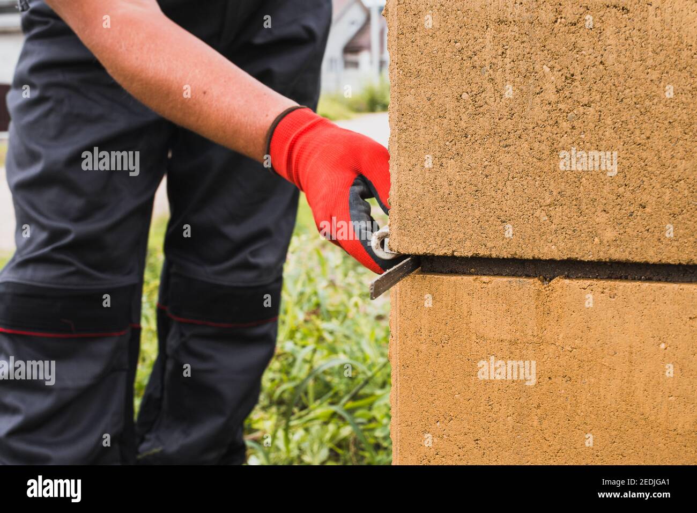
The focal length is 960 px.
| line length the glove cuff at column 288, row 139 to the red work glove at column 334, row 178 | 68 millimetres. |
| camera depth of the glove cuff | 946 millimetres. |
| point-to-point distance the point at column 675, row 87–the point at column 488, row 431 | 353 millimetres. |
